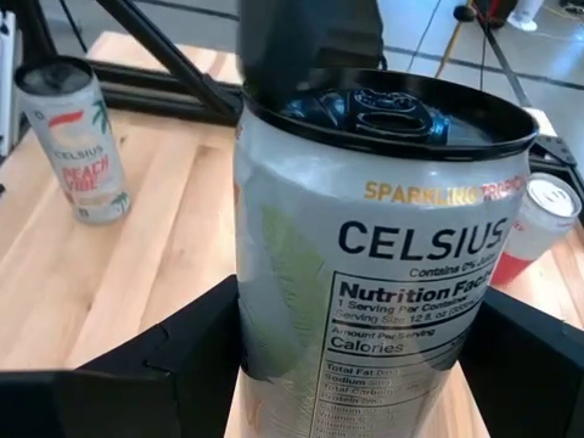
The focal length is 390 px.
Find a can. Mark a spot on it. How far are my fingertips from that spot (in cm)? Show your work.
Where the fingertips would meet: at (352, 288), depth: about 10.9 cm
Can: at (65, 107), depth: about 29.5 cm
Forward = object depth - fingertip depth = 29.5 - 10.9 = 18.6 cm
Right of the fingertips: about -19.9 cm
Down from the fingertips: about -10.5 cm
Distance = sqrt(forward^2 + right^2 + down^2) = sqrt(18.6^2 + (-19.9)^2 + (-10.5)^2) = 29.2 cm
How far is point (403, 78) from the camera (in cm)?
9.1
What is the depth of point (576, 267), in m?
0.484
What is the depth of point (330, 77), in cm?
8.7
